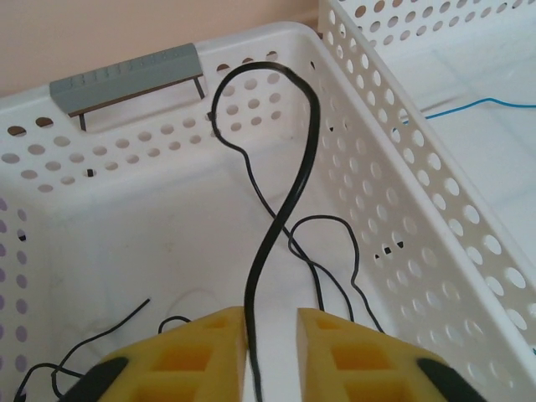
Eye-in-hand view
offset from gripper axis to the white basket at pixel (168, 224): 67 millimetres left, then 37 millimetres down
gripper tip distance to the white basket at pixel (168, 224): 143 millimetres
